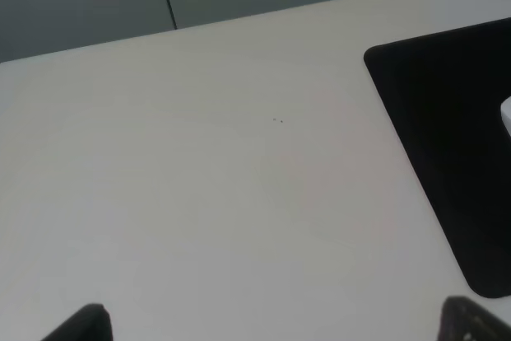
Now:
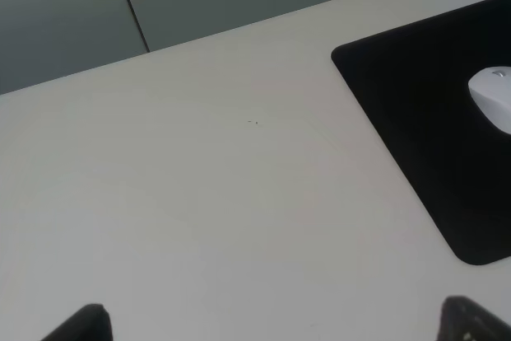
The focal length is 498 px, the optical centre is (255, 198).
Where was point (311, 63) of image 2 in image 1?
[341, 61]
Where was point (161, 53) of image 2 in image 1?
[189, 32]
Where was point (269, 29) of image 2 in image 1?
[301, 17]
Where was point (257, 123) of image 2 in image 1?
[281, 120]
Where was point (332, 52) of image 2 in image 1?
[365, 52]
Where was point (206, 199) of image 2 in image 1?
[226, 197]
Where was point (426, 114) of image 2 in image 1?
[453, 131]
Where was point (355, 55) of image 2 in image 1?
[387, 58]
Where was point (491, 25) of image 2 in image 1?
out of view
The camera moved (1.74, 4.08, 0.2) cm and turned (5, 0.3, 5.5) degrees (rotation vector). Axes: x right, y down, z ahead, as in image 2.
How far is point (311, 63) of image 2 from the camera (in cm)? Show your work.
In image 1: (341, 61)
Lens distortion: small
Corrected for the turn = (341, 61) rotated by (-5, -0.3, -5.5) degrees = (325, 100)
Parallax in y = 100 - 63 = 37 px
Pixels from centre = 100 - 198 = -98 px
Depth = (focal length * move down - pixels from centre * move ahead) / parallax = (498 * 4.08 - (-98) * 0.2) / 37 = (2031.84 - (-19.6)) / 37 = 2051.44 / 37 = 55.4 cm
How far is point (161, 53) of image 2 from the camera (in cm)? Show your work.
In image 1: (189, 32)
Lens distortion: small
Corrected for the turn = (189, 32) rotated by (-5, -0.3, -5.5) degrees = (175, 86)
Parallax in y = 86 - 53 = 33 px
Pixels from centre = 86 - 198 = -112 px
Depth = (focal length * move down - pixels from centre * move ahead) / parallax = (498 * 4.08 - (-112) * 0.2) / 33 = (2031.84 - (-22.4)) / 33 = 2054.24 / 33 = 62.2 cm
